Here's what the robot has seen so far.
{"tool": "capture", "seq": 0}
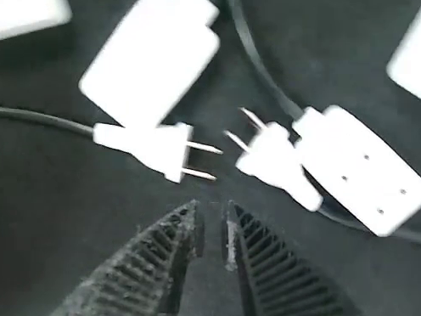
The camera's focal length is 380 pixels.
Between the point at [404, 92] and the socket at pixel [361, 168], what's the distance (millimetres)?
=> 39 mm
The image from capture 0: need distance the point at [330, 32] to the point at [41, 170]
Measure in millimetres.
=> 139 mm
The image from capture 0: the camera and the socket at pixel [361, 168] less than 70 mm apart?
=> nope
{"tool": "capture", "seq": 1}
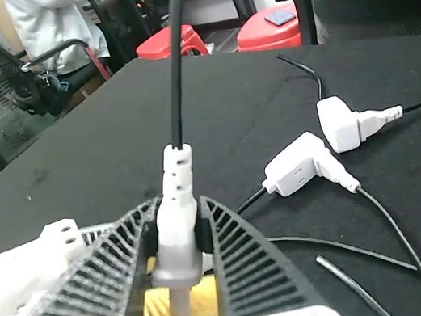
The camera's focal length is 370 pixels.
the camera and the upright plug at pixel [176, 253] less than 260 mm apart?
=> yep
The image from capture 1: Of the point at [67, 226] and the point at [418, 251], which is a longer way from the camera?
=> the point at [418, 251]
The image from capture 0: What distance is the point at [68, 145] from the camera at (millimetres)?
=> 175 mm
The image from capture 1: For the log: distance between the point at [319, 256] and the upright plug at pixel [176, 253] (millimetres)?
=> 158 mm
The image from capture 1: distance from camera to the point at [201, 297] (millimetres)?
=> 122 mm
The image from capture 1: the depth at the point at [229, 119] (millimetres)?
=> 422 mm
